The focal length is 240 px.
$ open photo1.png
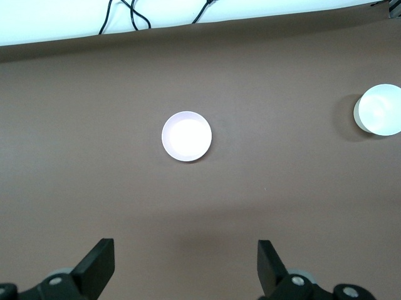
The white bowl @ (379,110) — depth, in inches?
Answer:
22.7
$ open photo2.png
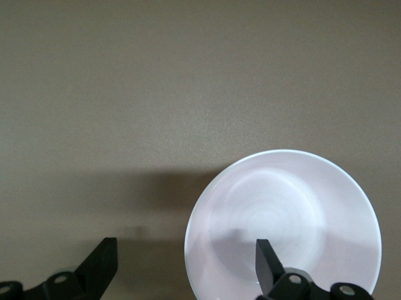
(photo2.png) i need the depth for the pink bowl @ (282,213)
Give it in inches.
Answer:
7.3
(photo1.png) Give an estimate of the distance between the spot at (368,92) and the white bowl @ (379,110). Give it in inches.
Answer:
2.5
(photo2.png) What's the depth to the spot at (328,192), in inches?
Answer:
6.6
